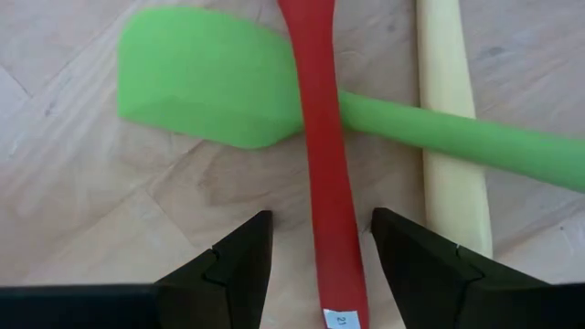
Input: how much do we translate the arm in the plane at right angles to the fingers to target the green spatula near (210, 82)
Output: Left by 1.4 inches / up by 1.9 inches
Input: sideways + vertical offset from gripper axis to the pale handle near (458, 199)
Output: Right by 1.4 inches / up by 0.7 inches
Input: how far are the fingertips from the red utensil handle near (326, 174)?
Output: Roughly 1.1 inches
